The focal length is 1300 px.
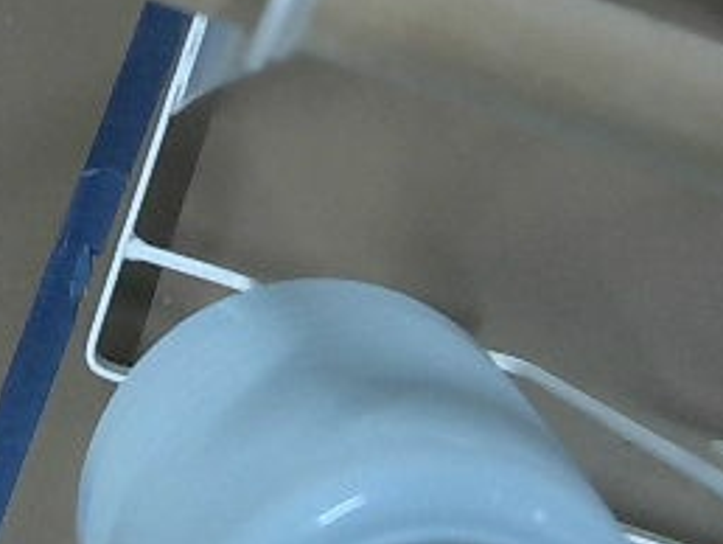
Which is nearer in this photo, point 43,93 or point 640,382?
point 43,93

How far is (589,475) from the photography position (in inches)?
11.82

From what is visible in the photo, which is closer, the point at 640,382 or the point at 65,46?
the point at 65,46

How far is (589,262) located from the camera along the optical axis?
29.6 cm

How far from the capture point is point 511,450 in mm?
140

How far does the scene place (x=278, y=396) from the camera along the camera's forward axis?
158mm

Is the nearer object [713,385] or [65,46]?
[65,46]

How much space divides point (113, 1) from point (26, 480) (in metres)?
0.105

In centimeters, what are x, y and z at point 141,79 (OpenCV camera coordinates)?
(-4.7, -4.1, 27.6)

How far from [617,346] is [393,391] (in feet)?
0.512

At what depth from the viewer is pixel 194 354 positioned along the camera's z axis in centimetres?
18.8

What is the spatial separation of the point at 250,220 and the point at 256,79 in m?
0.030

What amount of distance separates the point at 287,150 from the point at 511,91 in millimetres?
171

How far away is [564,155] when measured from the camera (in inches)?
11.54

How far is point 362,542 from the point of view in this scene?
0.428 ft

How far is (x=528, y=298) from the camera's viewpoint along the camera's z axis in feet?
0.966

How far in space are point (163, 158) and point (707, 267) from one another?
0.124 metres

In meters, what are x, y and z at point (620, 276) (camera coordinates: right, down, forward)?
(0.058, 0.001, 0.298)

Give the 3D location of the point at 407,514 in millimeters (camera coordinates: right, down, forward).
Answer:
(4, 24, 131)

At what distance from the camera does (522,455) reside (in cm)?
14.0

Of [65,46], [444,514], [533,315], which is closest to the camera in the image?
[444,514]

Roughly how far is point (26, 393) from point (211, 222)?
0.054 m

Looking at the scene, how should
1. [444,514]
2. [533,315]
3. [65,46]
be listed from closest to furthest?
[444,514], [65,46], [533,315]
